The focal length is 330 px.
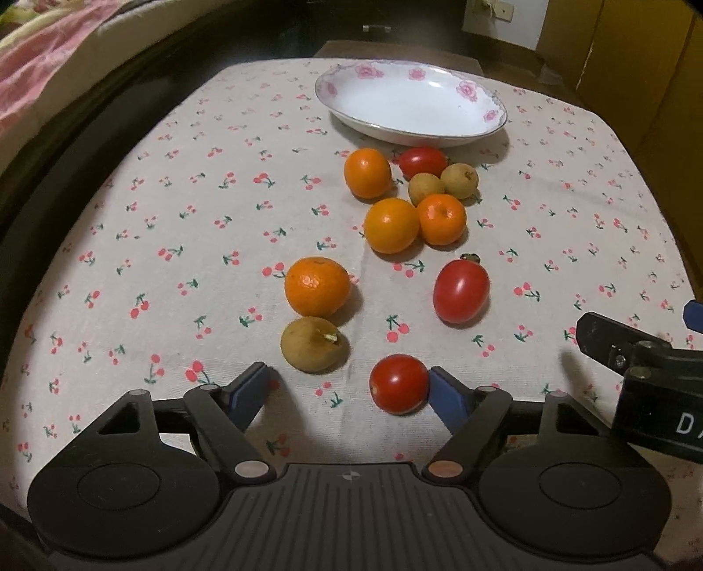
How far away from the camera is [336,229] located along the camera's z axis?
215 millimetres

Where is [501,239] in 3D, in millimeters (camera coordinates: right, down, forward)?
(108, -41, 215)

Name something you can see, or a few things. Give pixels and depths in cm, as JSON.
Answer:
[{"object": "cherry-print tablecloth", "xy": [176, 211], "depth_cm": 22.1}, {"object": "brown longan", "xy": [314, 344], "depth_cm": 15.1}, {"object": "oval tomato", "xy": [460, 291], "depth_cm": 16.5}, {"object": "orange", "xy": [317, 287], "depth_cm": 16.2}, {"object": "small round tomato", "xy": [398, 383], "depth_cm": 14.3}, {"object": "empty white floral plate", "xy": [411, 103], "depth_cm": 30.1}]

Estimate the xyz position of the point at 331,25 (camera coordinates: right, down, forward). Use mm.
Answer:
(-61, -886, 804)

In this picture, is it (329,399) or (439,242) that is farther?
(439,242)

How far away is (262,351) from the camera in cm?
17.1

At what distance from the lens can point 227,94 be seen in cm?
32.6

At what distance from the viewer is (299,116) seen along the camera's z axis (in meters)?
0.289

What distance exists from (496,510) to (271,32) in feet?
3.261

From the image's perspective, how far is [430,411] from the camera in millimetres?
155

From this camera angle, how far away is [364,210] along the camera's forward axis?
0.737 feet

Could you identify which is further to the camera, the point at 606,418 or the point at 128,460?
the point at 606,418

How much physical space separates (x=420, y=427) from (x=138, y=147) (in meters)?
0.359

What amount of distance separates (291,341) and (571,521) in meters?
0.134

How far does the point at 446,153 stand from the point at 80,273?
31.7cm

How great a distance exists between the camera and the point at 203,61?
1.310ft

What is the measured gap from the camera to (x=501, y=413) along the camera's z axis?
8.2cm

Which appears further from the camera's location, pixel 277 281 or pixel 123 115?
pixel 123 115
